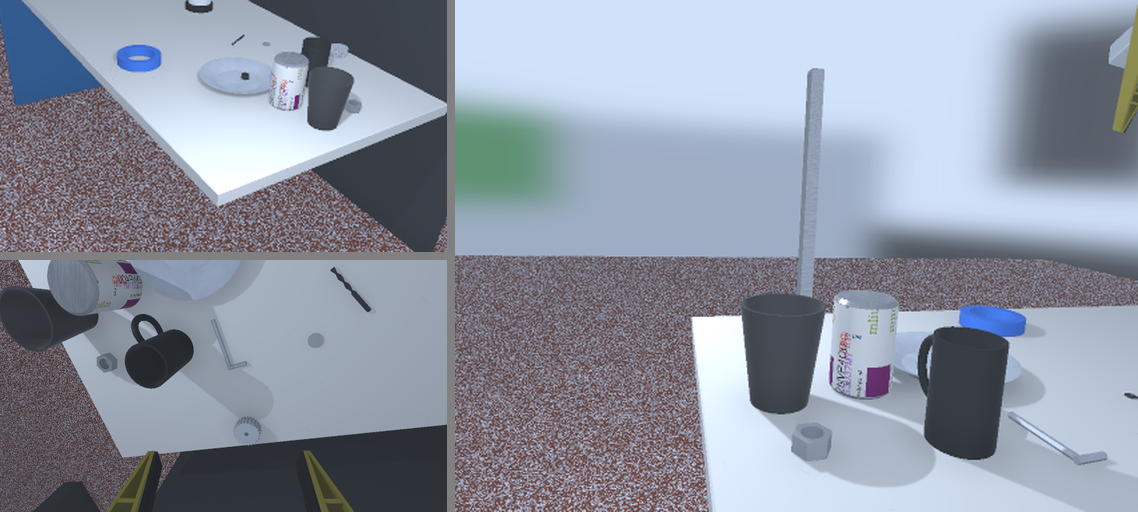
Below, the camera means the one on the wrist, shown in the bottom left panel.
Q: For this image, is the nut at pixel (103, 363) less than 30 centimetres away from the camera?
A: No.
Q: Please estimate how far the mug at pixel (149, 360) lies from the gear at pixel (247, 430). A rough figure will do.
A: 21 centimetres.
Q: Which lies at the greater depth: the can at pixel (93, 285) or the coin at pixel (315, 341)?
A: The coin.
Q: Not the pixel distance, the real one: how far is the cup at pixel (35, 321) from the coin at pixel (315, 341)? A rough figure will do.
A: 45 centimetres.
Q: Can you tell how far the gear at pixel (247, 430) is from the camera? A rough figure will do.
A: 43 centimetres.
Q: Determine the distance from the can at pixel (93, 285) to the hex key at pixel (224, 350). A rough figure will do.
A: 20 centimetres.
Q: Camera distance of the mug at pixel (149, 360)? A rough figure will do.
A: 39 centimetres.
